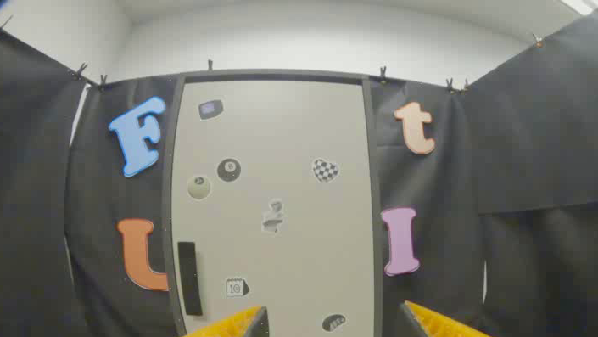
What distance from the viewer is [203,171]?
440 millimetres

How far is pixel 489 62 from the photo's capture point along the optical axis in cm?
143.3

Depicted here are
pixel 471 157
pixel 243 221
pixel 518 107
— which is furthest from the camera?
pixel 471 157

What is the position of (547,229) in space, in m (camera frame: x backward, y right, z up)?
(-0.617, 0.809, -0.191)

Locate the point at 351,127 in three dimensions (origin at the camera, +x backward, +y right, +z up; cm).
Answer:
(-48.9, 9.2, 8.5)

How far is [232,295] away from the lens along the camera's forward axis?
1.281 feet

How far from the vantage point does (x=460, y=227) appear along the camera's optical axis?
1.069 metres

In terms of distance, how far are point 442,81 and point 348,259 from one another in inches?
54.21

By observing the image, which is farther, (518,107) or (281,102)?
(518,107)

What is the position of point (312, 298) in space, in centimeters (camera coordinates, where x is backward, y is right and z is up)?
(-40.3, 1.9, -23.9)

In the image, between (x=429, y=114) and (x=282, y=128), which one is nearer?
(x=282, y=128)

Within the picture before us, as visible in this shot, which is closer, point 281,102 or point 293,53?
point 281,102

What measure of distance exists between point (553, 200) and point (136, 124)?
1587 mm

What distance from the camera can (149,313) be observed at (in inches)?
31.65

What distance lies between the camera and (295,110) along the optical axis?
484mm

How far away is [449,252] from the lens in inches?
42.29

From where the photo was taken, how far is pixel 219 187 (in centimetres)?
43.8

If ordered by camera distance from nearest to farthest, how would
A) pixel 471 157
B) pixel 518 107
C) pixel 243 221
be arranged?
pixel 243 221 → pixel 518 107 → pixel 471 157

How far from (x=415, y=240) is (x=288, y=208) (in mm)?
876

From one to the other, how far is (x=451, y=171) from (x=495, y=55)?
120.8 cm

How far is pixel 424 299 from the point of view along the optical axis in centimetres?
103.3

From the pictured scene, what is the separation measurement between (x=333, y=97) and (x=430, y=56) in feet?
4.497

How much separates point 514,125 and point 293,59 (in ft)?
3.581
